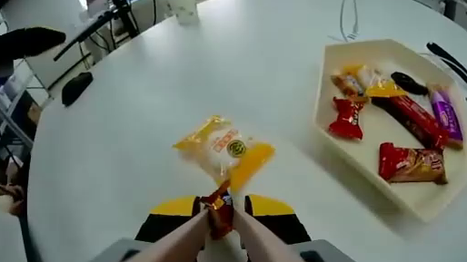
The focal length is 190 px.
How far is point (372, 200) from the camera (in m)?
0.097
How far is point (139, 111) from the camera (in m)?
0.235
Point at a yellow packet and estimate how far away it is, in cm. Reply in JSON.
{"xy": [231, 155], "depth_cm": 14.0}
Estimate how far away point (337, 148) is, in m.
0.114
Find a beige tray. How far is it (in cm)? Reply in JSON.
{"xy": [342, 54], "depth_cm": 18.0}
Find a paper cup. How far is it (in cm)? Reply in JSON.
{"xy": [182, 0], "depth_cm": 39.0}
